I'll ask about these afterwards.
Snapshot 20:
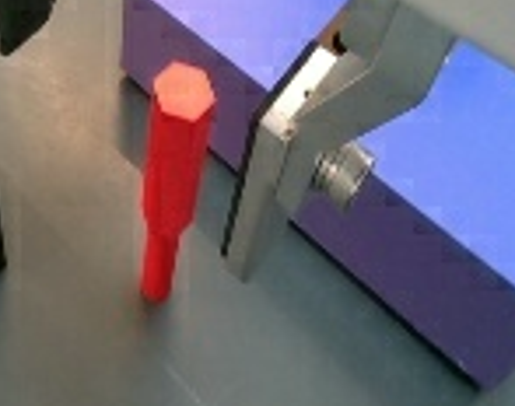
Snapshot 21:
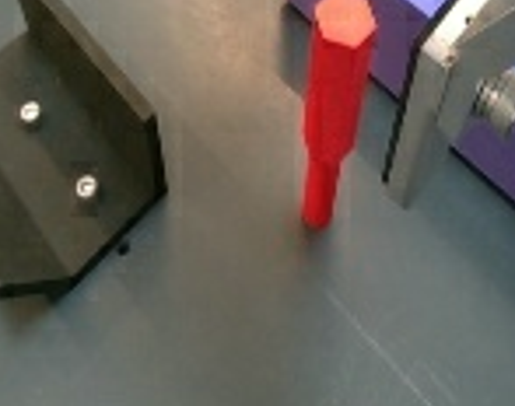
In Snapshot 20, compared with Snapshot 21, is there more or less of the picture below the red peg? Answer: less
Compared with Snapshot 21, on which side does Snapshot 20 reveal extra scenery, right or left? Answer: right
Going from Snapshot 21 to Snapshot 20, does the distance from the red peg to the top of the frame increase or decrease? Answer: increase
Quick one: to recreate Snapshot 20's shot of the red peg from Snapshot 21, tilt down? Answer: no
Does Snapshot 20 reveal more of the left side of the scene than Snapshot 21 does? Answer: no
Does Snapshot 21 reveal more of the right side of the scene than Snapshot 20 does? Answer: no
